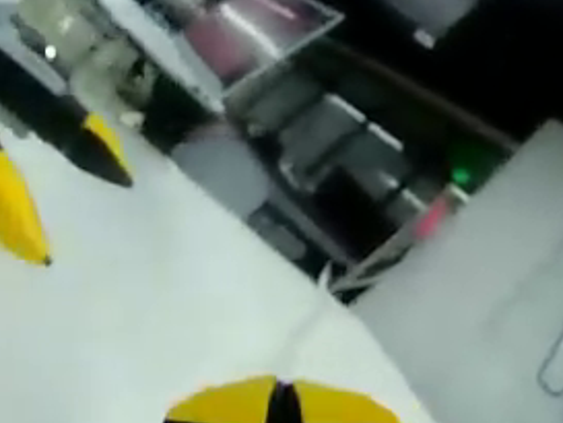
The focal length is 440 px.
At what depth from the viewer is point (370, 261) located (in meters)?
3.046

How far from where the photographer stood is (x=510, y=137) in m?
3.366

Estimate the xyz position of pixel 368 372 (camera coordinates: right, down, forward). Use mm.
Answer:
(174, 325, 830)

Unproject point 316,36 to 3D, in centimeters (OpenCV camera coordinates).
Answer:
(5.6, -27.4, 65.0)

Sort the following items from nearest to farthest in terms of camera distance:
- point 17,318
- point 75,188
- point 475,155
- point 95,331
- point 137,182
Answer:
point 17,318 < point 95,331 < point 75,188 < point 137,182 < point 475,155

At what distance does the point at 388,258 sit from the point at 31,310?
2.985 meters

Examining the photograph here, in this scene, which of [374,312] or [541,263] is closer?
[541,263]

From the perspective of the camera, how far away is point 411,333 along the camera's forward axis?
2752 millimetres

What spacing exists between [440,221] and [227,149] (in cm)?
159.6

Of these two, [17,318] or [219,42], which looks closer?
[17,318]

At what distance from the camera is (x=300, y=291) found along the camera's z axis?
0.884m

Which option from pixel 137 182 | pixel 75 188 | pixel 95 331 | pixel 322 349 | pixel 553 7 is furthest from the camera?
pixel 553 7

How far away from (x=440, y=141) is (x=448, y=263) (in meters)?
1.528

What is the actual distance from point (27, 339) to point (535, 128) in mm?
3614

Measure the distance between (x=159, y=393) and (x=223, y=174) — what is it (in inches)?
88.47

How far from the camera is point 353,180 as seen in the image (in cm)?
422.3

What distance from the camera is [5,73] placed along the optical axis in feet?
0.657

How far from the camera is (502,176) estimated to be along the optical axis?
292.6 cm

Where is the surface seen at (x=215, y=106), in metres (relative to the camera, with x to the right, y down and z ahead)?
(-0.102, -0.162, 0.659)

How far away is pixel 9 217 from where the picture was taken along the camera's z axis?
0.137 meters

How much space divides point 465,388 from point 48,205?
2801 millimetres

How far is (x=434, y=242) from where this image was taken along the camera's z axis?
9.800ft
